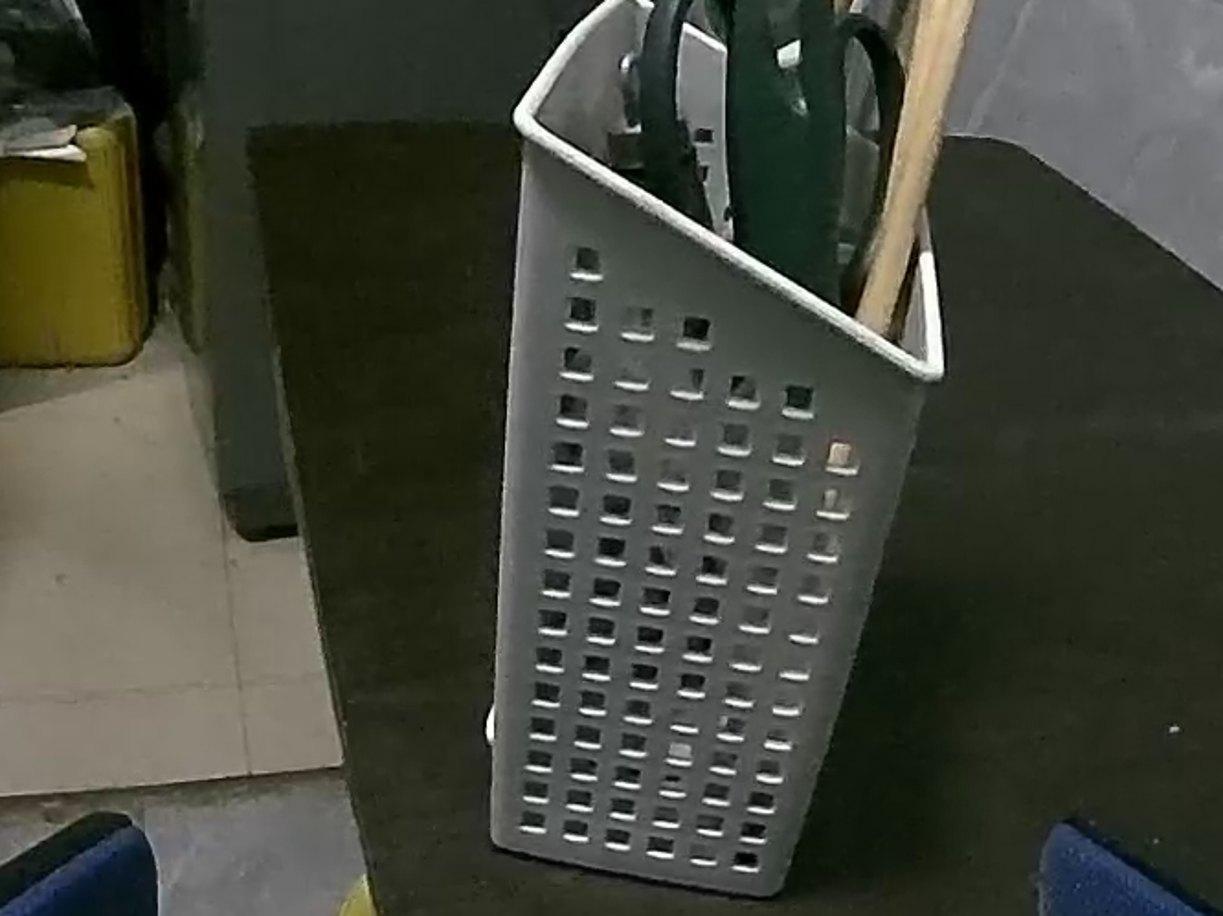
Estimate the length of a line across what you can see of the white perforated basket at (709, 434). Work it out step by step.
Physical size ≈ 7.6 cm
Edges: (505, 436), (909, 452)
Size in pixels = √((909 − 505)² + (452 − 436)²) = 404 px
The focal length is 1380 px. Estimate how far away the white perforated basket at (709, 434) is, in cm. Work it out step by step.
Distance from the camera = focal length × physical size ÷ size in pixels = 1380 × 7.6 ÷ 404 = 26.0 cm
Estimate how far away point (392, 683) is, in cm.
37.2
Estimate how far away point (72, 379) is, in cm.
185.1
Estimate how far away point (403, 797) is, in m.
0.338
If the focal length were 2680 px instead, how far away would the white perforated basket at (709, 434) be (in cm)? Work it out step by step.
Distance from the camera = focal length × physical size ÷ size in pixels = 2680 × 7.6 ÷ 404 = 50.4 cm
